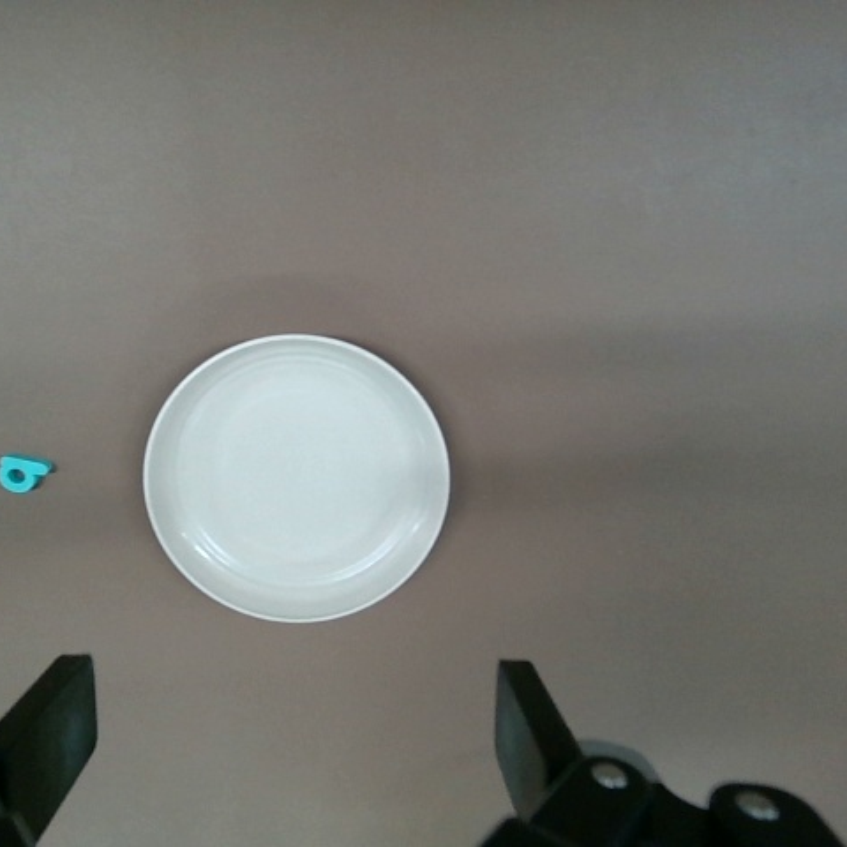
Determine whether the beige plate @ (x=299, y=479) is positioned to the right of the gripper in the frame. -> No.
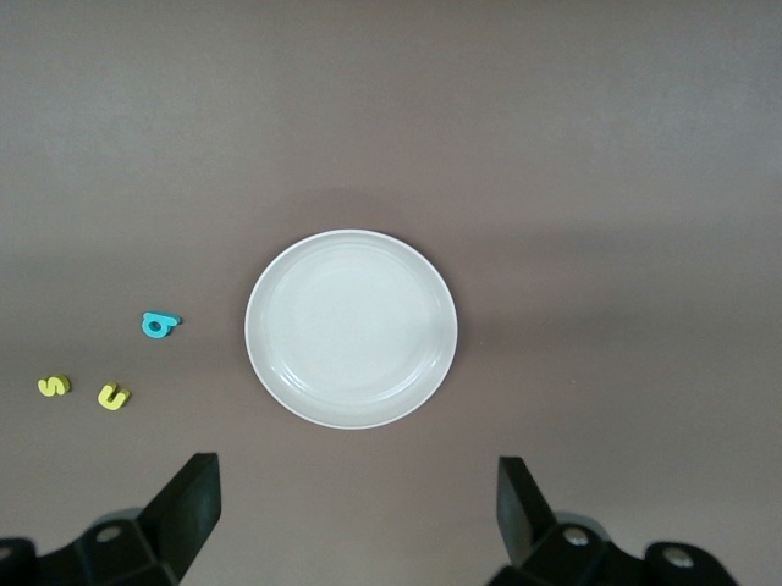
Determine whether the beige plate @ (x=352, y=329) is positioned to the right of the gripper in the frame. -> No.
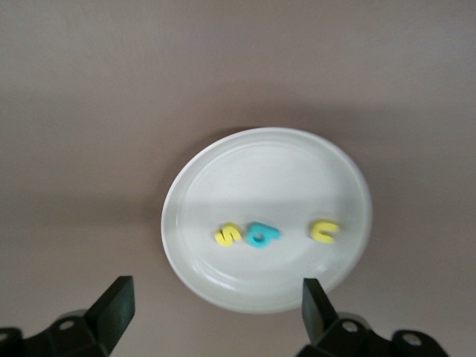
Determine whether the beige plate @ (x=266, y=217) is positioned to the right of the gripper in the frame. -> Yes.
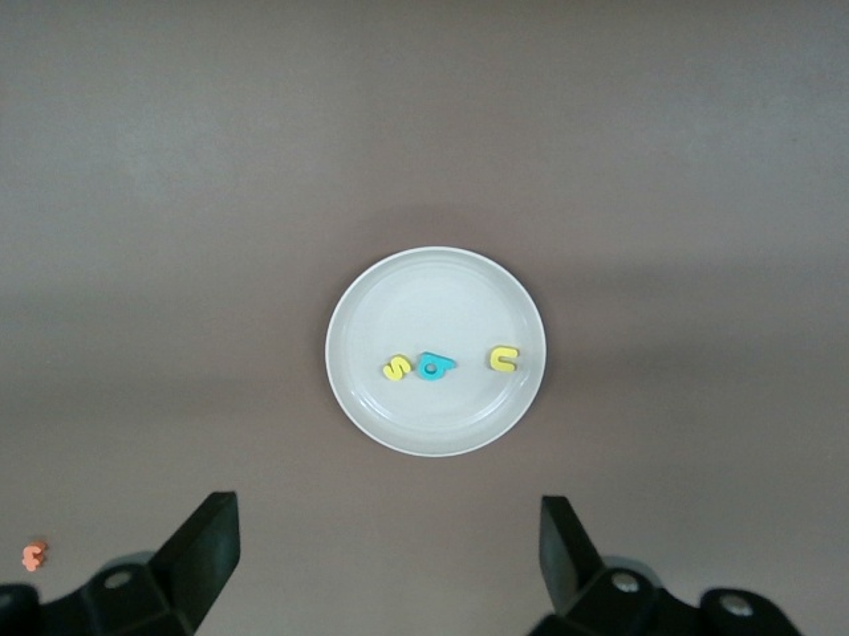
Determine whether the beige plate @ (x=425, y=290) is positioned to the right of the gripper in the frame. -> Yes.
